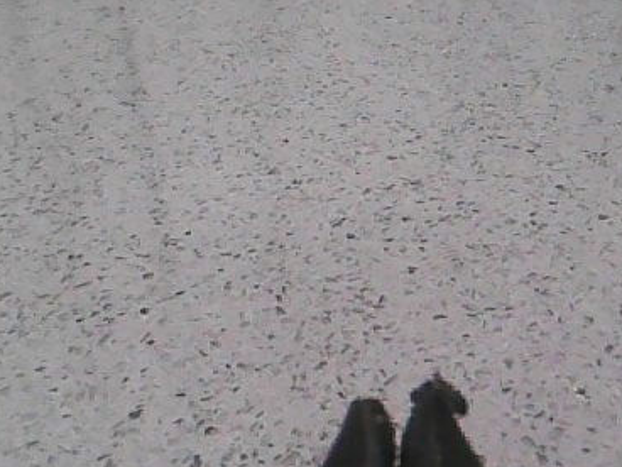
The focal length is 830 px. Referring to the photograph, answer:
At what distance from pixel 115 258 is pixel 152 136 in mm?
65

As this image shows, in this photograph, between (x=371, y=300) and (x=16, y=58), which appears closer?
(x=371, y=300)

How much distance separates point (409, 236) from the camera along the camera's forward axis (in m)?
0.226

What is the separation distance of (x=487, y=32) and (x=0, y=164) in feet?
0.625

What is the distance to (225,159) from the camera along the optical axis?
264 millimetres

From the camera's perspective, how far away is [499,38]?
0.333 metres

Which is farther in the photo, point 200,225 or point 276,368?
point 200,225

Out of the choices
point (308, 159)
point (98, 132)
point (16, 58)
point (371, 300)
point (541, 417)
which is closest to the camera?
point (541, 417)

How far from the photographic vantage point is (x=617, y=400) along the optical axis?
17.3 cm

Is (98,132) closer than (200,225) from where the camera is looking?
No

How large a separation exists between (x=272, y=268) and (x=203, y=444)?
2.25 inches

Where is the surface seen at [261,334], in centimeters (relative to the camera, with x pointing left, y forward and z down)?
(1.2, 19.8, 2.4)

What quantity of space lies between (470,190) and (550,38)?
0.395ft

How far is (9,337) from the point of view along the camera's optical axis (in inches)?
8.04

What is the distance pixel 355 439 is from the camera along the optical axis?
9.8cm

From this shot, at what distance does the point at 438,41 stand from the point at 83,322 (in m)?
0.192

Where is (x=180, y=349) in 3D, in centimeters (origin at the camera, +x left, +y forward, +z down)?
(3.0, 19.6, 2.7)

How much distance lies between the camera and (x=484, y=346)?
0.622 ft

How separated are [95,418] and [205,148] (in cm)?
11.2

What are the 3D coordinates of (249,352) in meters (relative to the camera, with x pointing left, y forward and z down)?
(0.014, 0.193, 0.027)

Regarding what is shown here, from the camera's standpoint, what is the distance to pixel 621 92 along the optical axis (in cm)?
28.8

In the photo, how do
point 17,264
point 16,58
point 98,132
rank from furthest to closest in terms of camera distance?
point 16,58 → point 98,132 → point 17,264

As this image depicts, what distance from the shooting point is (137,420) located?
180 mm
